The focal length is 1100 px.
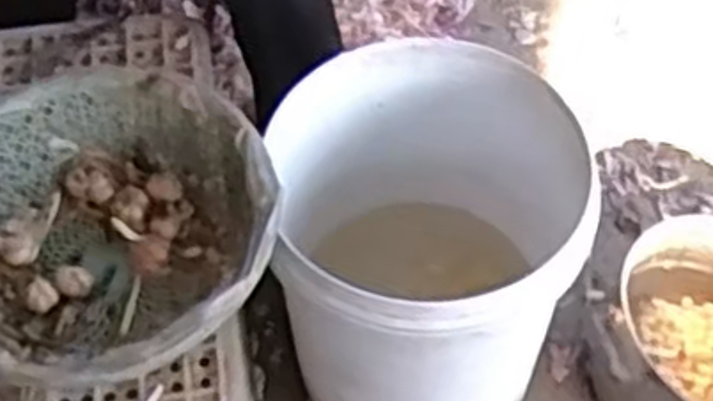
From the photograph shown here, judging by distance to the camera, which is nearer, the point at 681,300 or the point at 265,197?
the point at 265,197

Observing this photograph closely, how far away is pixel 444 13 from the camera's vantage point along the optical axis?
6.079 feet

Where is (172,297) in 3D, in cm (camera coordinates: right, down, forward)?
(-18.4, 9.7, 110.5)

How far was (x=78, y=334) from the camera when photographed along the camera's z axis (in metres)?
1.090

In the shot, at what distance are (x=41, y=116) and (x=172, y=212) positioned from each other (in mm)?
175

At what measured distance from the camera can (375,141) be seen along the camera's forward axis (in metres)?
1.244

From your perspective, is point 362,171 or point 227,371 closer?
point 227,371

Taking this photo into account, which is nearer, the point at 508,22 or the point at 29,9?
the point at 29,9

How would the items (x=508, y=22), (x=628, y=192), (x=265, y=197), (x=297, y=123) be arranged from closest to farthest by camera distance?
(x=265, y=197)
(x=297, y=123)
(x=628, y=192)
(x=508, y=22)

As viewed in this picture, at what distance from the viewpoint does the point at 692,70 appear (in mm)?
1953

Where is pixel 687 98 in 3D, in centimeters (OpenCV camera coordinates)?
(57.5, -17.7, 189.5)

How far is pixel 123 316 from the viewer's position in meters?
1.081

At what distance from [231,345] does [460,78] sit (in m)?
0.385

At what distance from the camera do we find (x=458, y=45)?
1198mm

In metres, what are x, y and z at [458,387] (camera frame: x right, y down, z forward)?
(0.110, 0.201, 1.180)

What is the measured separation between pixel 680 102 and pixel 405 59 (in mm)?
855

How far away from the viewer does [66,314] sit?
3.575 feet

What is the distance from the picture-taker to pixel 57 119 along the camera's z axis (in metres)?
1.169

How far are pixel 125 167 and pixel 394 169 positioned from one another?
12.22 inches

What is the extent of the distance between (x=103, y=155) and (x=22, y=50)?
269 millimetres

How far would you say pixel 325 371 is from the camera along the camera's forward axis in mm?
1312

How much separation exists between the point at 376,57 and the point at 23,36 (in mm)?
491

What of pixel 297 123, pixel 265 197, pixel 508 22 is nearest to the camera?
pixel 265 197
